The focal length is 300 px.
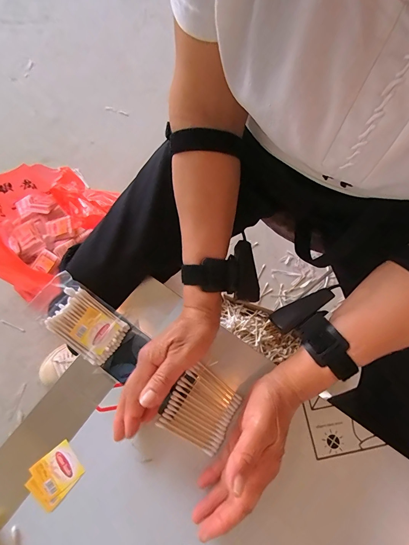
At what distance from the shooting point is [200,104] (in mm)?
267

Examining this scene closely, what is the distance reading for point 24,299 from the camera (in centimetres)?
82.0

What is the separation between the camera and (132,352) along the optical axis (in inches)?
14.35

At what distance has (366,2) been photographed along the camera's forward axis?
16.4 centimetres

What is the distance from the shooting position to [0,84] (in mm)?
1058

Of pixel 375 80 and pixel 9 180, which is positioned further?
pixel 9 180

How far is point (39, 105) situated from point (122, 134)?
316 mm

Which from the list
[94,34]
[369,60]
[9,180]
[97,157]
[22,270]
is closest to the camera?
[369,60]

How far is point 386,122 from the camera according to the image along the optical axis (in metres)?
0.192

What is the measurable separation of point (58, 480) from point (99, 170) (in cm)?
91.2

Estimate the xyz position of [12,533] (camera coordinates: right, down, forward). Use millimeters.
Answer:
(-189, 256, 296)

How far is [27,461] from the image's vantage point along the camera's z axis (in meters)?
0.319

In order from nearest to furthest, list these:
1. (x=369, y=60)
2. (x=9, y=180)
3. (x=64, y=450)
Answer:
(x=369, y=60) < (x=64, y=450) < (x=9, y=180)

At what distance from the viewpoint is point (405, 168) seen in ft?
0.677

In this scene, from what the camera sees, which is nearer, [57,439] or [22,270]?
[57,439]

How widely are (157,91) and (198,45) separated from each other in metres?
0.986

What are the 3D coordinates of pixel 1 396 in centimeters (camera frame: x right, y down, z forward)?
(-50.4, 30.8, 75.1)

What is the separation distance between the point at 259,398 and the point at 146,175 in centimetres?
29.4

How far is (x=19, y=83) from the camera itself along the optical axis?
1083 mm

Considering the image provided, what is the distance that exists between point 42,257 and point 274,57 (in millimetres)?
694

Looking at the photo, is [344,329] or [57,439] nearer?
[344,329]

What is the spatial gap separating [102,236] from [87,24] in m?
1.307

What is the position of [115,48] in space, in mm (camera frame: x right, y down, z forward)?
(-351, -885, 1191)
